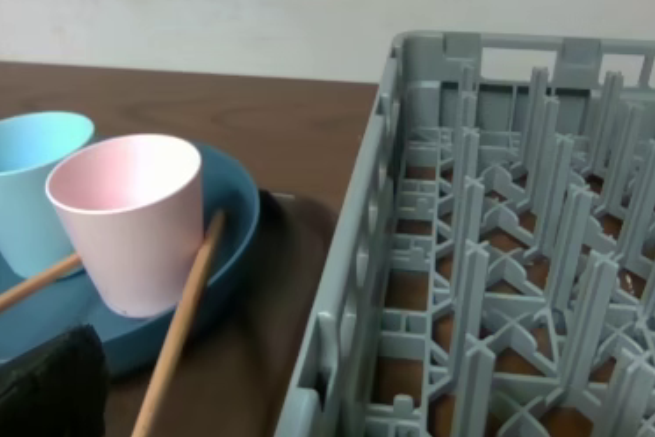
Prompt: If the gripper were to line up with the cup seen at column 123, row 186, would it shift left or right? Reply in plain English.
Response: Left, no doubt.

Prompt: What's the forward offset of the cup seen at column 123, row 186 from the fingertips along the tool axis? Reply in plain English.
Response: Around 0.219 metres to go.

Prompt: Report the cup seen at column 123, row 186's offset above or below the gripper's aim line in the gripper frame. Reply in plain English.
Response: Go 0.077 metres down.

